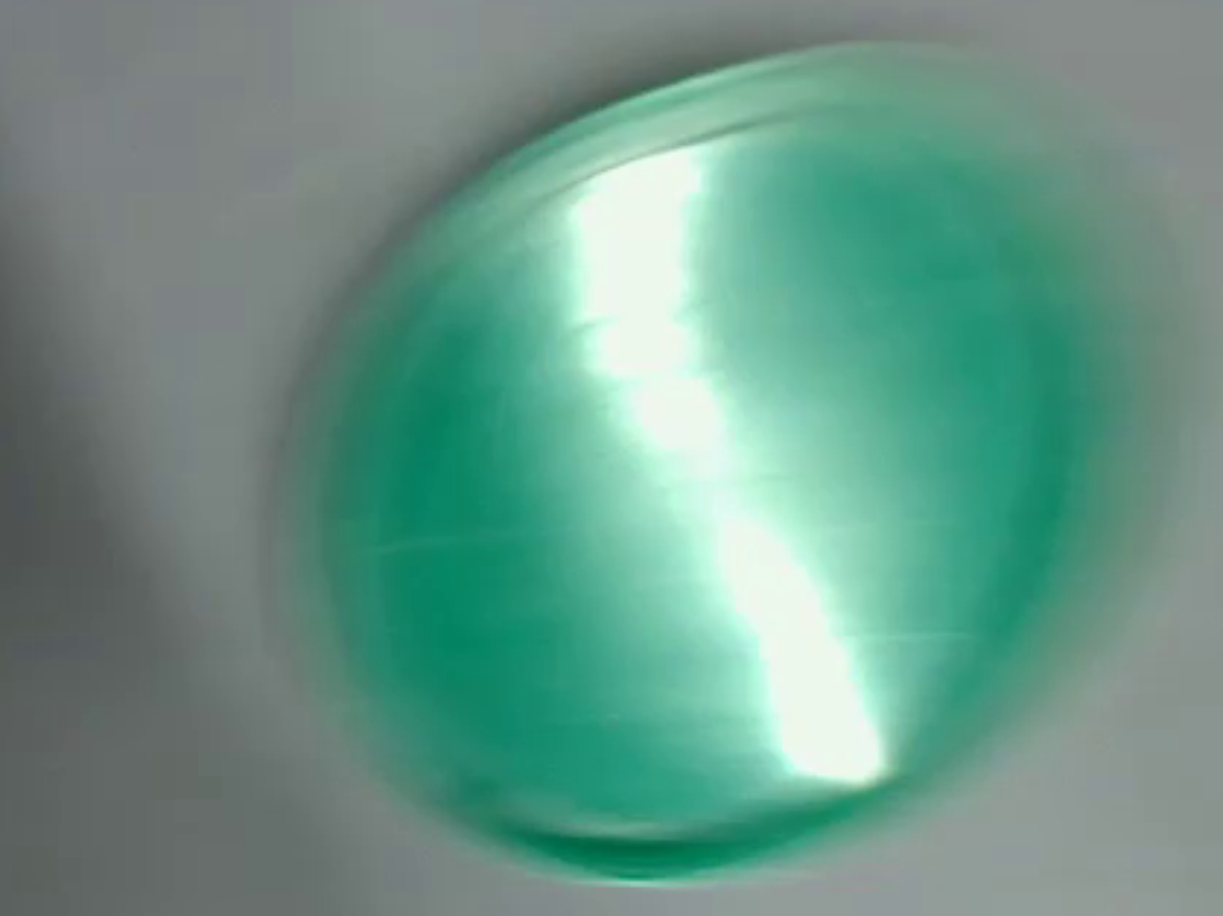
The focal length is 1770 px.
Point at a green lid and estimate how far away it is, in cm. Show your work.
Position in the image: (722, 456)
Edges: (325, 631), (1121, 304)
Apparent span = sqrt((1121 - 325)^2 + (631 - 304)^2) = 861 px
Actual span ≈ 9.8 cm
Depth = focal length * actual span / apparent span = 1770 * 9.8 / 861 = 20.1 cm
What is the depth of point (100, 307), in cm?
18.7
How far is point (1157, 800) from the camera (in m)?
0.228
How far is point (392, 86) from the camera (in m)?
0.183
